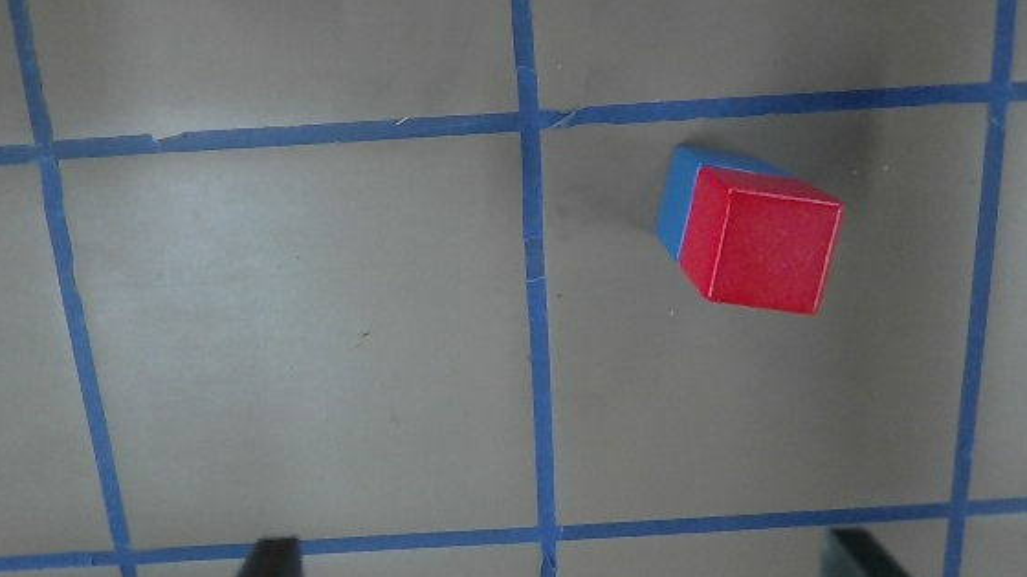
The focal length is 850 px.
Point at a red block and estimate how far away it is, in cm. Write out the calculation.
Location: (760, 235)
Edges: (689, 226), (831, 255)
Apparent size = sqrt((831 - 689)^2 + (255 - 226)^2) = 145 px
Physical size ≈ 6.0 cm
Depth = focal length * physical size / apparent size = 850 * 6.0 / 145 = 35.2 cm
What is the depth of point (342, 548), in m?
0.494
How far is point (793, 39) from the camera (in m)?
0.419
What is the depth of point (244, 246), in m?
0.445
